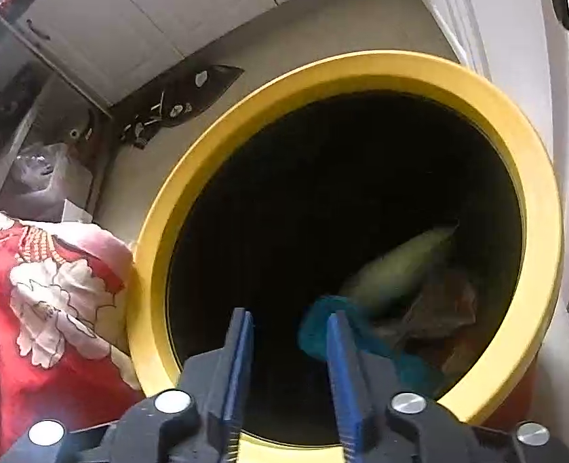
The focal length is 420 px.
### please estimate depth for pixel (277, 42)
Pixel (277, 42) sits 134.8 centimeters from the camera.

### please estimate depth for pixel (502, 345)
Pixel (502, 345) sits 14.4 centimeters from the camera.

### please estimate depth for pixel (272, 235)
Pixel (272, 235) sits 35.6 centimeters from the camera.

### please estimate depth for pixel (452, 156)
Pixel (452, 156) sits 26.6 centimeters from the camera.

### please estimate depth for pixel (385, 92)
Pixel (385, 92) sits 26.7 centimeters from the camera.

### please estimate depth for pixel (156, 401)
Pixel (156, 401) sits 7.7 centimeters from the camera.

